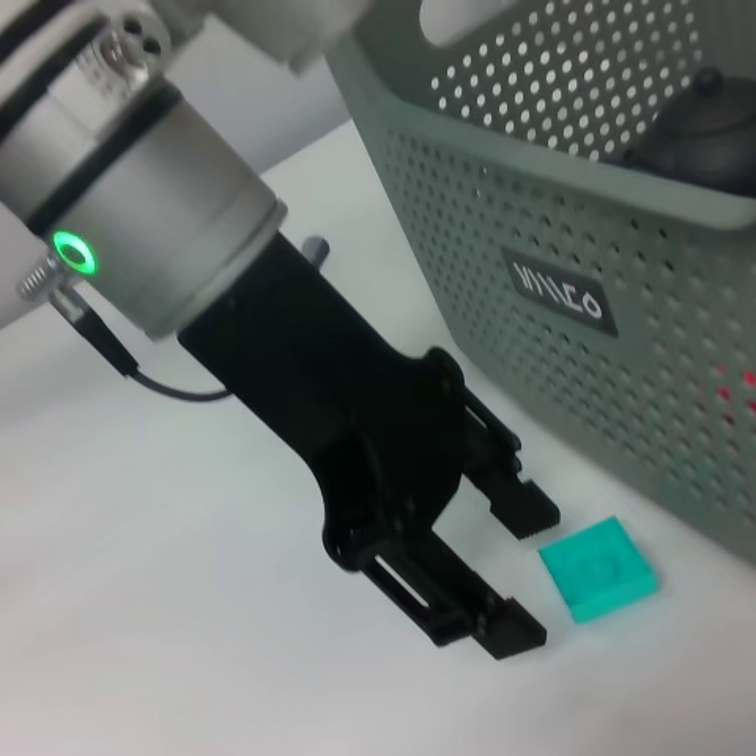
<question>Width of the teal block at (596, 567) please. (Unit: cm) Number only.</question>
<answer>3.1</answer>
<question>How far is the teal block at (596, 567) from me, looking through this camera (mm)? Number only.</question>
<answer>334</answer>
